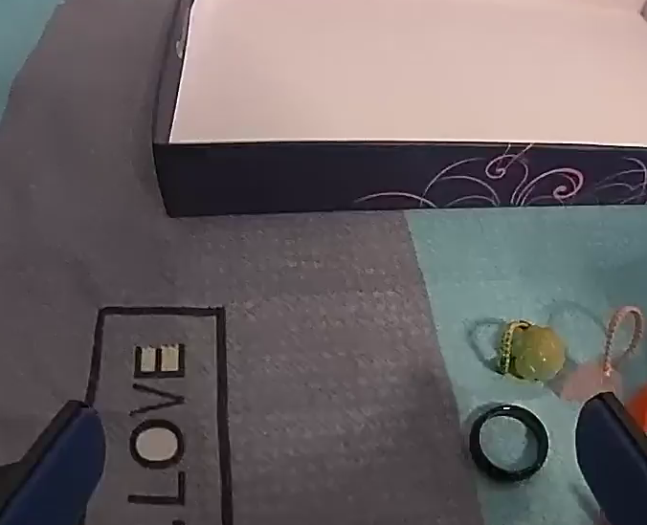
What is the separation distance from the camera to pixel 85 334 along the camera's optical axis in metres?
0.165

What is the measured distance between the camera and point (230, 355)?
164 mm

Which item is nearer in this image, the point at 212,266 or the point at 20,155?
the point at 212,266

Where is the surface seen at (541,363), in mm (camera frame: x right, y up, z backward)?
(62, -29, -159)

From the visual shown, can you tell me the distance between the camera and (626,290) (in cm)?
18.6

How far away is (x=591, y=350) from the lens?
17.0 cm

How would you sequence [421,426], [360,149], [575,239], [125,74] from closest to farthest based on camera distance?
[421,426], [360,149], [575,239], [125,74]

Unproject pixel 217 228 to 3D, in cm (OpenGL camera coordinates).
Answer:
(-3.5, 1.1, -19.5)

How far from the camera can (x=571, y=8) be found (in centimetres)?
32.3

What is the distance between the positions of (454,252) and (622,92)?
156mm

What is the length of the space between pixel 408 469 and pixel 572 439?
0.049 meters

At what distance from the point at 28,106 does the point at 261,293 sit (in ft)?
0.491

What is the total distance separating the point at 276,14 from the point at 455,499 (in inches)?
9.75

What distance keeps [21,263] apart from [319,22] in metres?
0.190

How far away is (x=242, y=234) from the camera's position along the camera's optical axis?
19.4 centimetres

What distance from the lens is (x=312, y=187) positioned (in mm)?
192

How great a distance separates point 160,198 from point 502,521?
152 mm

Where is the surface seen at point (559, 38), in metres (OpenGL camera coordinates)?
(0.133, 0.125, -0.296)

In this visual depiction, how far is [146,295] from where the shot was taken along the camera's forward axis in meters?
0.175

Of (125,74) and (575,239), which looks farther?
(125,74)

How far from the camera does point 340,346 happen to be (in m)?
0.168

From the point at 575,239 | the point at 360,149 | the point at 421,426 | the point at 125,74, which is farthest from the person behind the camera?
the point at 125,74

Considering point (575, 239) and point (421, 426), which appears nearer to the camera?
point (421, 426)
